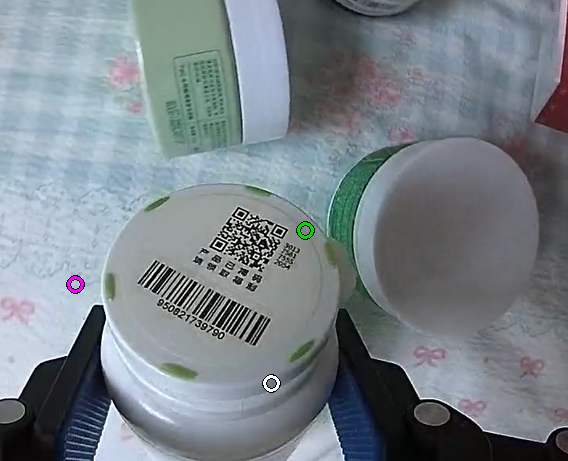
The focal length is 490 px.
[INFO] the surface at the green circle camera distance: 0.08 m
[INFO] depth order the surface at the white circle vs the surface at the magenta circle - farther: the surface at the magenta circle
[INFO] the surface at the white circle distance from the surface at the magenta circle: 0.16 m
